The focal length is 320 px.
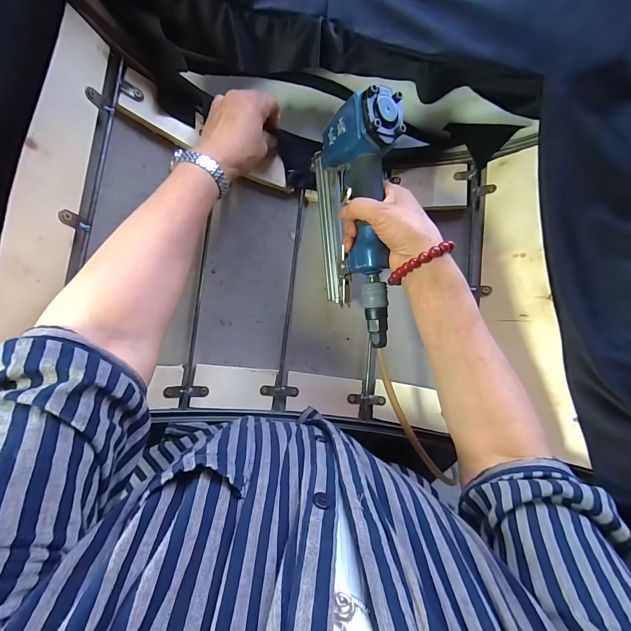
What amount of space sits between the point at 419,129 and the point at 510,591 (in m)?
0.496

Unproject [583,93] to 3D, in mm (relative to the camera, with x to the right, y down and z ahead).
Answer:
(252, -208, 302)

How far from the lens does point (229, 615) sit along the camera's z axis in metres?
0.131

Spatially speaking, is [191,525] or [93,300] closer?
[191,525]

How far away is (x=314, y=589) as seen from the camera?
5.62 inches

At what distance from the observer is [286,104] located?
18.12 inches

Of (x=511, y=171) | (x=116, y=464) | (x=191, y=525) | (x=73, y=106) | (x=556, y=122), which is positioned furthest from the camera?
(x=511, y=171)

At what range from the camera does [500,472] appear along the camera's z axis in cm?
27.2

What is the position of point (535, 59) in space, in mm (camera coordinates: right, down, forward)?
(214, -250, 314)

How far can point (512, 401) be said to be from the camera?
283 millimetres

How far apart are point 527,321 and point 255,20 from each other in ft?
1.457

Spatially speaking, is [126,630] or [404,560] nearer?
[126,630]

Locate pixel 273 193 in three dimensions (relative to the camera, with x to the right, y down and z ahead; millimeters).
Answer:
(-57, -164, 431)

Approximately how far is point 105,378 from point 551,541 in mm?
300

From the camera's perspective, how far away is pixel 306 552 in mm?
159

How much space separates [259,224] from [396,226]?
0.672 ft

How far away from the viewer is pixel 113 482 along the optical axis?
0.203 meters

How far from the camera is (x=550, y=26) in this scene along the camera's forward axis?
0.308 m

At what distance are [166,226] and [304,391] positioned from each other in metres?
0.255

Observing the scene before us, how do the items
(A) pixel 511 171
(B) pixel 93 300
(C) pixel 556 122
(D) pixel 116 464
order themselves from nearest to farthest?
(D) pixel 116 464 < (B) pixel 93 300 < (C) pixel 556 122 < (A) pixel 511 171

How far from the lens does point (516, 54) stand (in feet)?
1.052

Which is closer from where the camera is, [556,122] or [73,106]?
[73,106]

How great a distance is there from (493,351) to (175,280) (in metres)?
0.291
